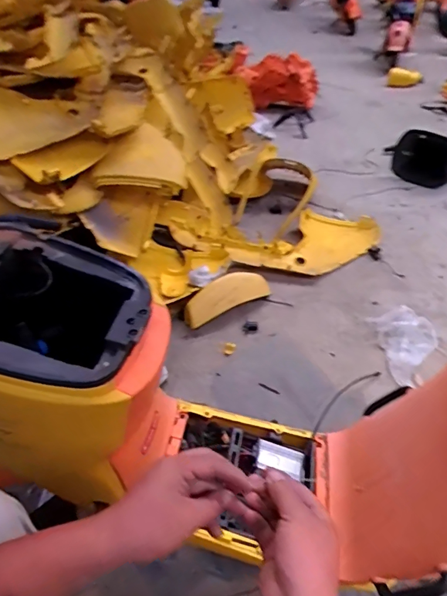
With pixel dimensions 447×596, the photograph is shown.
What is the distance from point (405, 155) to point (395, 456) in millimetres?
1872

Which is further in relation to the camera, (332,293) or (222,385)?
(332,293)

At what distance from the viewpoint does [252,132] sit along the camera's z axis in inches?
107.93

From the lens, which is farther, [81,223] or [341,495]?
[81,223]

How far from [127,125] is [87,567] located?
62.23 inches

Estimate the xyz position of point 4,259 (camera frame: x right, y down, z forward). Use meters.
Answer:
(-0.330, -0.058, 0.642)

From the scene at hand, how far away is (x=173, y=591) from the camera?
80.9cm

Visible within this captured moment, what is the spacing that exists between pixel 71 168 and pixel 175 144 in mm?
516

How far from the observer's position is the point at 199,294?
136.4 centimetres

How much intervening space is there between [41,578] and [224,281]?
107.5 cm

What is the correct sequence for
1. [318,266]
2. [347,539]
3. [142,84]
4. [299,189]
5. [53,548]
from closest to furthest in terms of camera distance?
[53,548], [347,539], [318,266], [142,84], [299,189]

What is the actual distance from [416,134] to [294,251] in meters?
1.091

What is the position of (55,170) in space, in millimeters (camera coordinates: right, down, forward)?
(-556, -422, 1407)

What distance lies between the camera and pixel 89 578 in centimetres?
36.3

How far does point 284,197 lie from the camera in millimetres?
2139

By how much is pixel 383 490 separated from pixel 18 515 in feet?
1.835

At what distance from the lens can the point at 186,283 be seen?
4.598 ft

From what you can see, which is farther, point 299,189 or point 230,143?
point 230,143

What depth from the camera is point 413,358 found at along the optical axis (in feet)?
4.058

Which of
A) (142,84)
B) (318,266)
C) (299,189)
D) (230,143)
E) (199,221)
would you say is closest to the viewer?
(318,266)

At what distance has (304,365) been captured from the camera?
4.077 feet

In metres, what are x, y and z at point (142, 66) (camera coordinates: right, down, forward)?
(-0.390, -1.119, 2.056)

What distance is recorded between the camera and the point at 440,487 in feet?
2.073
